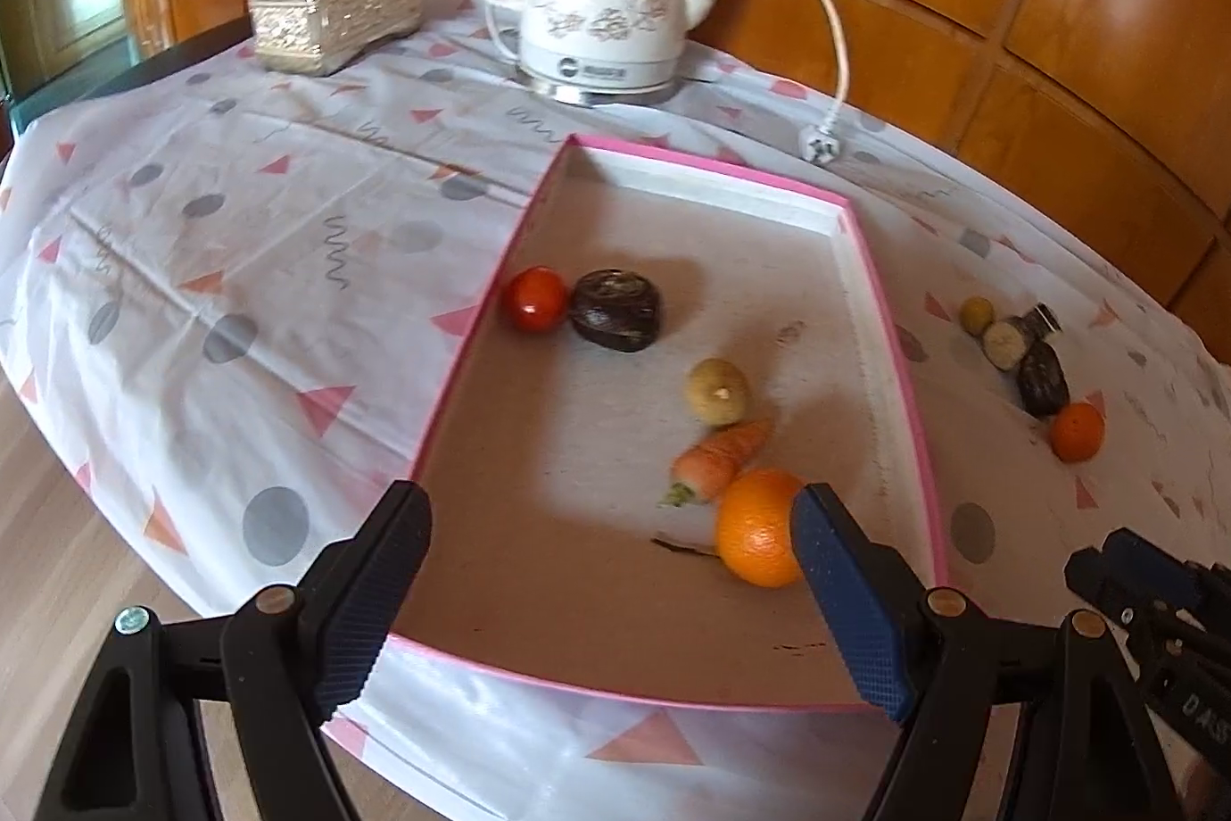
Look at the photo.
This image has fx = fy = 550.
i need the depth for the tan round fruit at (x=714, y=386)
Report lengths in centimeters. 21.3 centimeters or so.
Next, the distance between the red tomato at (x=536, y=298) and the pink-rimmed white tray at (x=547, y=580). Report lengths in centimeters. I get 11.5 centimeters.
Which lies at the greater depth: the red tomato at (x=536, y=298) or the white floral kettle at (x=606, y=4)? It's the white floral kettle.
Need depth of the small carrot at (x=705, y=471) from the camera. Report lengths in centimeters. Estimated at 18.8 centimeters.
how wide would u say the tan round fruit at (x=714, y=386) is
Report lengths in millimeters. It measures about 25 millimeters.
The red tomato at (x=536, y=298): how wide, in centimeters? 2.7 centimeters or so.
